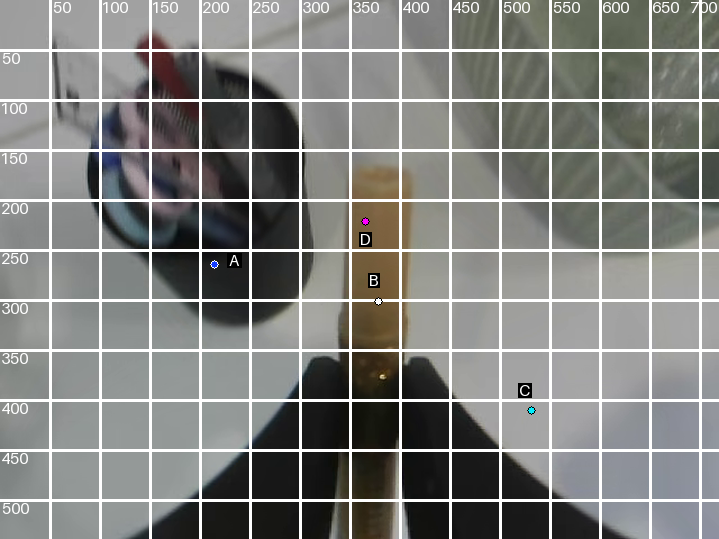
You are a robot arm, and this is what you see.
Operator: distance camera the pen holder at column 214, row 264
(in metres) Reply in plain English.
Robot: It's 0.21 m away.
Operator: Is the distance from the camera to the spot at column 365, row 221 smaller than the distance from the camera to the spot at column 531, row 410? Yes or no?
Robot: yes
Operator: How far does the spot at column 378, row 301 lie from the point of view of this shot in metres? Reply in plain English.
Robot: It's 0.10 m away.
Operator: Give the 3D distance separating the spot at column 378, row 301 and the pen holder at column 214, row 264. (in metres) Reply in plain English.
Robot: About 0.13 m.
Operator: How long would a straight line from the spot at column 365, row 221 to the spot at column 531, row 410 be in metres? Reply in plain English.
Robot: I get 0.22 m.
